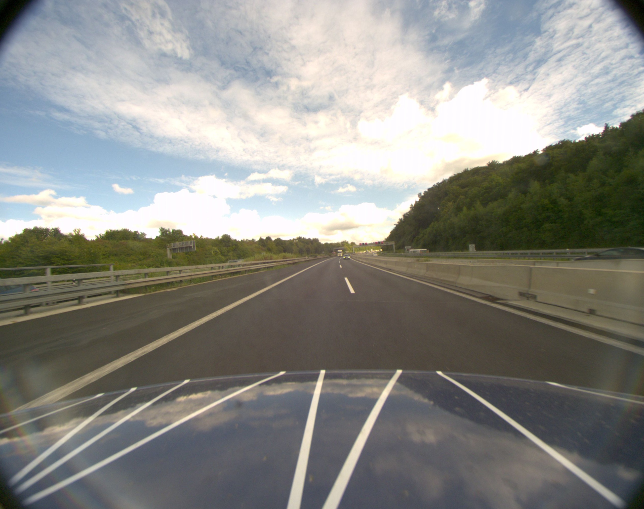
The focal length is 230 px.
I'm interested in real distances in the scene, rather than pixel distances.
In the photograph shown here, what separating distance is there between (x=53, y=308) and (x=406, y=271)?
58.3 feet

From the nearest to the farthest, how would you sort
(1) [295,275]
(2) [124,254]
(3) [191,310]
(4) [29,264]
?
1. (3) [191,310]
2. (1) [295,275]
3. (4) [29,264]
4. (2) [124,254]

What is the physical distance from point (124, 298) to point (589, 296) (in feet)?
48.0

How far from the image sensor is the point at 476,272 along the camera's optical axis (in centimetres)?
840

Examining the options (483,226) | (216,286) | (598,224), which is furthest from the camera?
(483,226)

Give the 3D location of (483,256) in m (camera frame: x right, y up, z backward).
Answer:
(22.86, 0.05, -32.31)

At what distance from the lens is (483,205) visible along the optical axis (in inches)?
2782

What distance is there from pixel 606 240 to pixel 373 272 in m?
39.1

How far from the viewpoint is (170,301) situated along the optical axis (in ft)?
28.9

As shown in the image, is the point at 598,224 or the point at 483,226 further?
the point at 483,226

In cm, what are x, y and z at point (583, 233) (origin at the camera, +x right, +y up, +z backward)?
(4066, 376, -3535)

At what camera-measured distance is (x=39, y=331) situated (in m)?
5.47

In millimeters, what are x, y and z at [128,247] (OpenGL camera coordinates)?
(-47237, 2280, -54953)

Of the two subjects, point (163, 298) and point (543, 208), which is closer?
point (163, 298)

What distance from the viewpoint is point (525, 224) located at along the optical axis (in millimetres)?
46492

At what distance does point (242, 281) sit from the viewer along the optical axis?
1495 cm

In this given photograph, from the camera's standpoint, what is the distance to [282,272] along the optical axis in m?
22.2

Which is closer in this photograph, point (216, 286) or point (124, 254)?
point (216, 286)

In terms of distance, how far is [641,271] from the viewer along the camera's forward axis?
581cm

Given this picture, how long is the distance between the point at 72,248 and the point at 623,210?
6540 cm

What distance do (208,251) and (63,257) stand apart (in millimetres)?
55342

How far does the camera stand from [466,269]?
9096 mm

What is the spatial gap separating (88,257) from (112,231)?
73.7m
